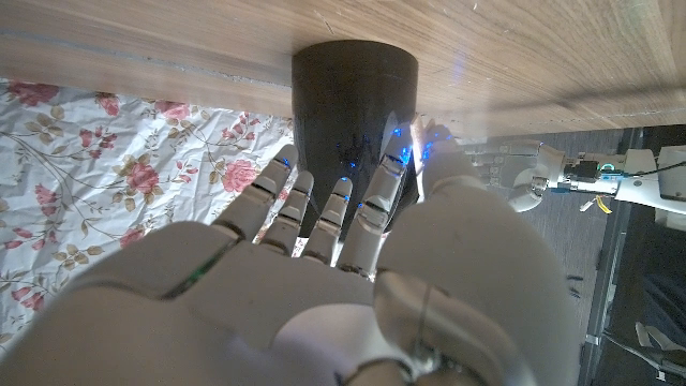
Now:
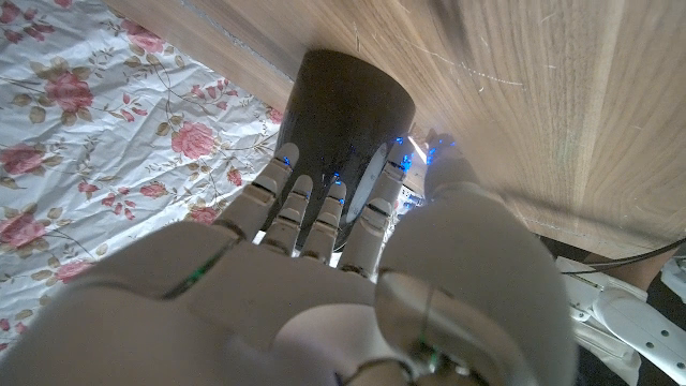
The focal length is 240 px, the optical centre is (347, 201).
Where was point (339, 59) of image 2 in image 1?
[320, 51]
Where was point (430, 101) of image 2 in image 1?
[427, 45]
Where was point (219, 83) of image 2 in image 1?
[241, 118]
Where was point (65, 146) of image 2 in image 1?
[155, 219]
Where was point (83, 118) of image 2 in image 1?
[157, 194]
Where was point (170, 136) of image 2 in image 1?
[221, 181]
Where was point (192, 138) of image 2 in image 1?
[237, 175]
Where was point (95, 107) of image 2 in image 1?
[162, 181]
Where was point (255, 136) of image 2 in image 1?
hidden
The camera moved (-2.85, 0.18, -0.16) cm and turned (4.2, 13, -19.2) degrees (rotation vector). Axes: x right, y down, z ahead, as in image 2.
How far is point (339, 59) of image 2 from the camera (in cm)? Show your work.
In image 1: (320, 51)
Lens distortion: small, but non-square pixels can throw off triangulation
Estimated depth ≈ 24.6 cm
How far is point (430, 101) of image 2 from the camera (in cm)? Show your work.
In image 1: (427, 45)
Lens distortion: small, but non-square pixels can throw off triangulation
Estimated depth ≈ 26.4 cm
